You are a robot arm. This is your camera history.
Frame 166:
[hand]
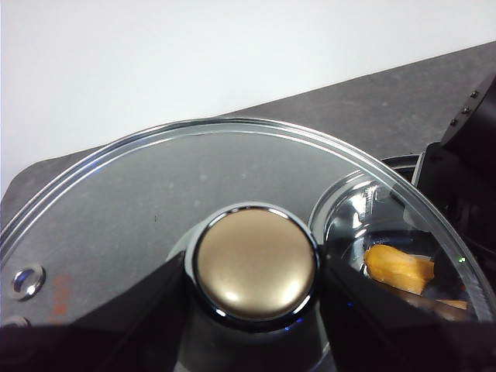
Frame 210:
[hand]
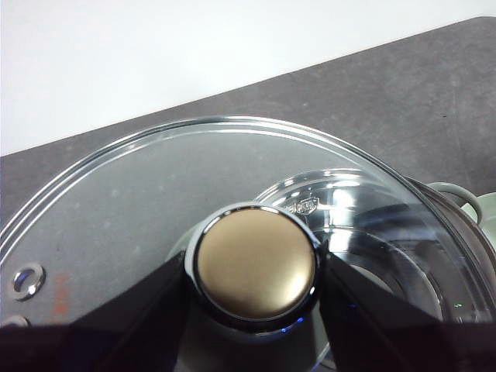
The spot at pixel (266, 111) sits 73.1 centimetres from the camera.
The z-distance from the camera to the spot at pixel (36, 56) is 62.6 centimetres.
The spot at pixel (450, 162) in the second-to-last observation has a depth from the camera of 25.3 centimetres.
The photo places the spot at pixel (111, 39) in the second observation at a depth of 65.2 centimetres.
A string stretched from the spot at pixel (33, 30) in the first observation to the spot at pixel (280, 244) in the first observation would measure 77.3 centimetres.
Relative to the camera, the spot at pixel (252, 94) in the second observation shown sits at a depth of 78.1 centimetres.
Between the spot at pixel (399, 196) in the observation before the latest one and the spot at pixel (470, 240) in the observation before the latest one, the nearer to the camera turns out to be the spot at pixel (399, 196) in the observation before the latest one.
